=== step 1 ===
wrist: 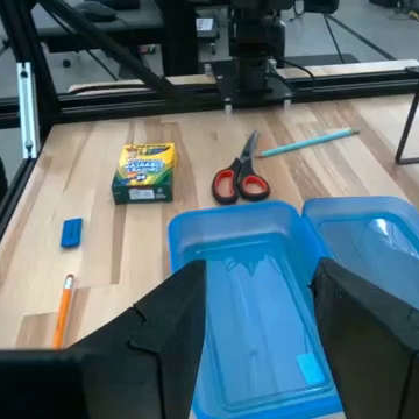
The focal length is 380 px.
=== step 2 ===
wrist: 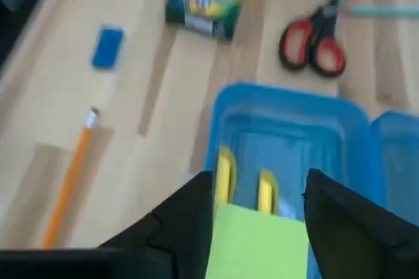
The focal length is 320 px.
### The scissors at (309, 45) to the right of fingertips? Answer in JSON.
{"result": true}

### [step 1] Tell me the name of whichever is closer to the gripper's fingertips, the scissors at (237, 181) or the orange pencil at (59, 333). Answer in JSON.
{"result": "orange pencil"}

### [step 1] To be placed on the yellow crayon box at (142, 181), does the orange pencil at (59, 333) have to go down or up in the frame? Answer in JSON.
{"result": "up"}

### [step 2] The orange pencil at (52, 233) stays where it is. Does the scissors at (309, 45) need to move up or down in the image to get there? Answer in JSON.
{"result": "down"}

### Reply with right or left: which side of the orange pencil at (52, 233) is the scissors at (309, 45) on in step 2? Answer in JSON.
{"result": "right"}

